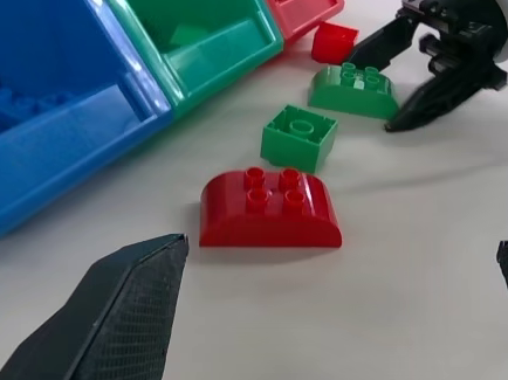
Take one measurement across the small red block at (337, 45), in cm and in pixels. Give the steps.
Physical size ≈ 2.9 cm
Edges: (314, 40), (351, 49)
Apparent size = sqrt((351 - 314)^2 + (49 - 40)^2) = 38 px
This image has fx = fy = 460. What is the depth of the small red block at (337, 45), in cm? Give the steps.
Distance = focal length * physical size / apparent size = 460 * 2.9 / 38 = 35.1 cm
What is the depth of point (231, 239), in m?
0.198
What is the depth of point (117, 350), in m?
0.066
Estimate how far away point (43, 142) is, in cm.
17.0
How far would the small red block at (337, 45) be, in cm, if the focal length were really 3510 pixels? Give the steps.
Distance = focal length * physical size / apparent size = 3510 * 2.9 / 38 = 267.9 cm
